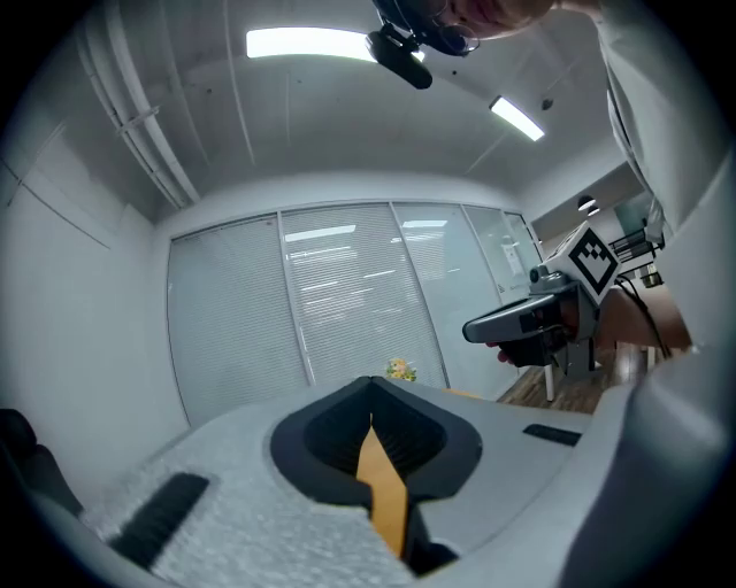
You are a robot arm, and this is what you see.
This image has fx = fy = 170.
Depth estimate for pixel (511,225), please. 89.8 in
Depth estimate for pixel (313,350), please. 46.1 in
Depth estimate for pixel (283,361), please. 43.3 in
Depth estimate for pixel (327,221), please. 56.7 in
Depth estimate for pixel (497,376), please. 60.0 in
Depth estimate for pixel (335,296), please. 51.3 in
